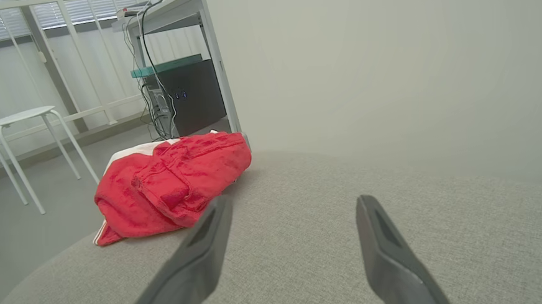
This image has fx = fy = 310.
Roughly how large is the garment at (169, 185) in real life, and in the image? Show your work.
True size ≈ 19.7 cm
Edge pixels: (96, 202), (244, 169)
Size in pixels = √((244 − 96)² + (202 − 169)²) = 152 px
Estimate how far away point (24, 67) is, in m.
2.280
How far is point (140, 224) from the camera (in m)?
0.373
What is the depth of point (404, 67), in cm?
66.3
